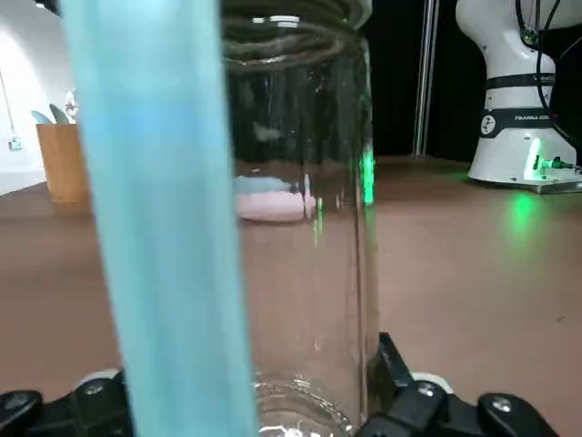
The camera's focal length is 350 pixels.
Input: To center the jar at 300,228 on the gripper's axis, what sideways and vertical motion is required in cm?
Output: Move 1.1 centimetres right and 5.5 centimetres up to align with the jar at 300,228.
